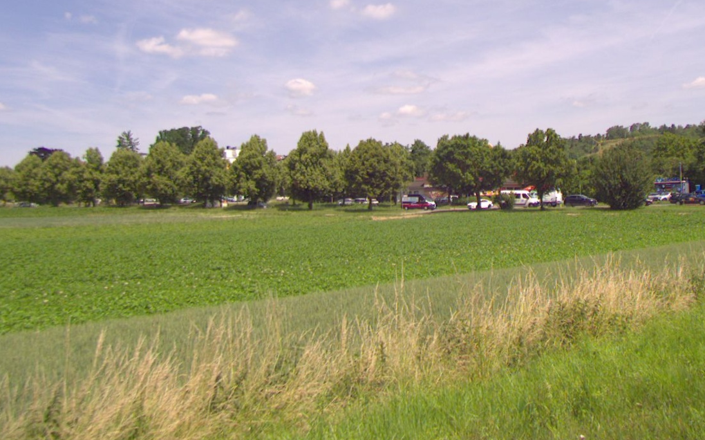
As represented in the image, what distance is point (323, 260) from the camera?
1078 inches

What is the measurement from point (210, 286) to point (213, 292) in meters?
1.25

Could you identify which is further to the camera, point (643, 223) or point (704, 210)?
point (704, 210)

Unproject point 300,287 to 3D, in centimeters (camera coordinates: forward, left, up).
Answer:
(1965, 149, -193)

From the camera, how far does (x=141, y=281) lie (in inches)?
849

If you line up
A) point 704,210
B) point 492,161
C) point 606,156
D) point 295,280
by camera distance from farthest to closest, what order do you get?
1. point 492,161
2. point 606,156
3. point 704,210
4. point 295,280

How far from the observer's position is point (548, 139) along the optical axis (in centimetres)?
7027

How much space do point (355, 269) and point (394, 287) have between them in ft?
18.2

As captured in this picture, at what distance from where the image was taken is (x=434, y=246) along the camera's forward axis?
3334 centimetres

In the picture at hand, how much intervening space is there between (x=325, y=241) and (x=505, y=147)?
43709 mm

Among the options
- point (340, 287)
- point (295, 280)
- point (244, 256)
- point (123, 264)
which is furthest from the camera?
point (244, 256)

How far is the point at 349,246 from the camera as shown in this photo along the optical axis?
35211mm

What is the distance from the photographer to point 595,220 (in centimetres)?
5128

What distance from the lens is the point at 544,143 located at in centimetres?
7057

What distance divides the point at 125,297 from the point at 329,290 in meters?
5.53

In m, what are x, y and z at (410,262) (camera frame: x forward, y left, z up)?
(24.35, -2.25, -1.56)

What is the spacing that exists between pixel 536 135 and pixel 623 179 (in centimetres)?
1125

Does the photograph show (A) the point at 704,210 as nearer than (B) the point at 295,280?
No

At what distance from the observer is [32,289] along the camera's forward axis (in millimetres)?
21021

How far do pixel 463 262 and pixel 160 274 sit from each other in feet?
36.6

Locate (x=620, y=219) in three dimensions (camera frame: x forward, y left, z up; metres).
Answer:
(51.85, -22.50, 0.00)

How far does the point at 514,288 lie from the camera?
50.5ft
